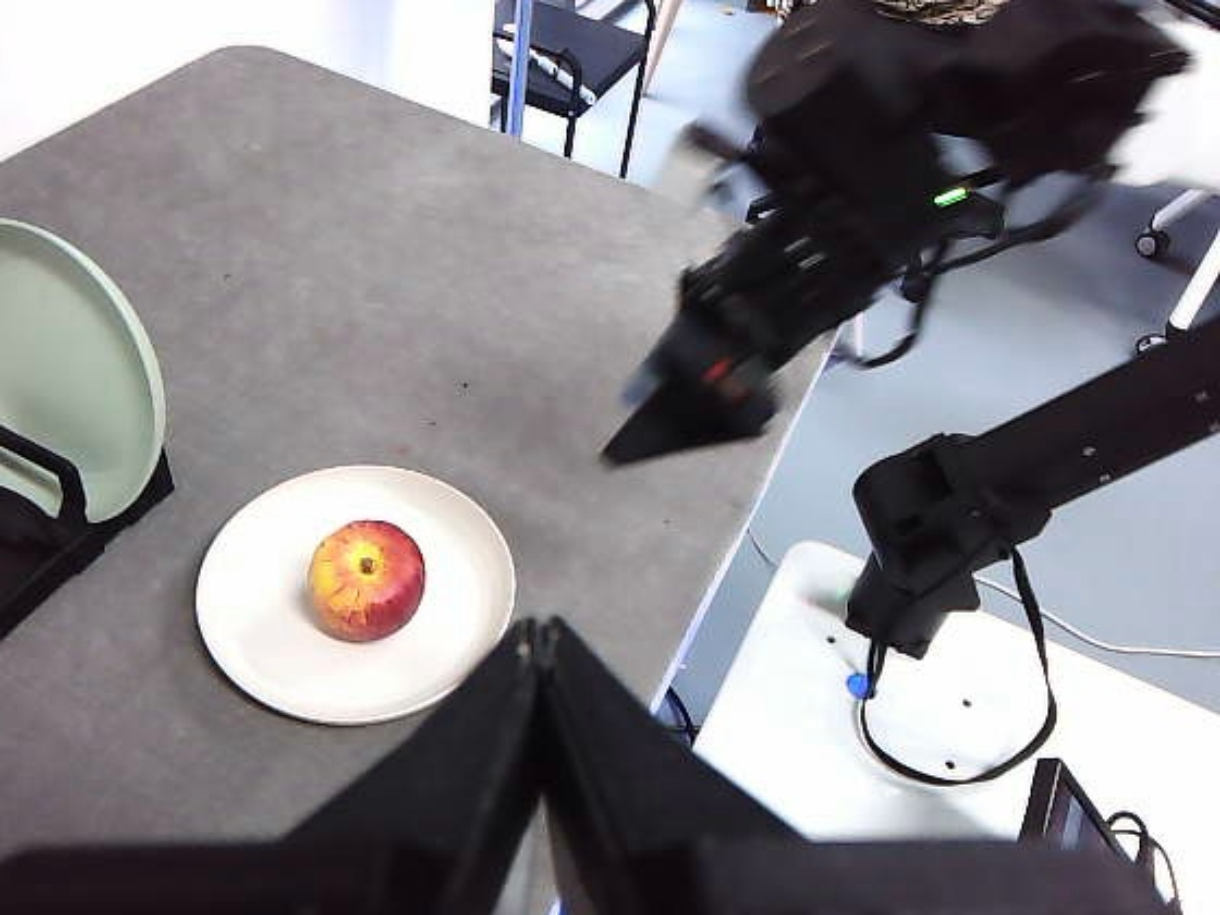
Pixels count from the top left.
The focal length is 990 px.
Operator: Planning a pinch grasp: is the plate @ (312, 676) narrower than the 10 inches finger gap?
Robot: yes
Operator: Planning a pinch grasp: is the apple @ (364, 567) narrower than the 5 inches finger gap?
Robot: yes
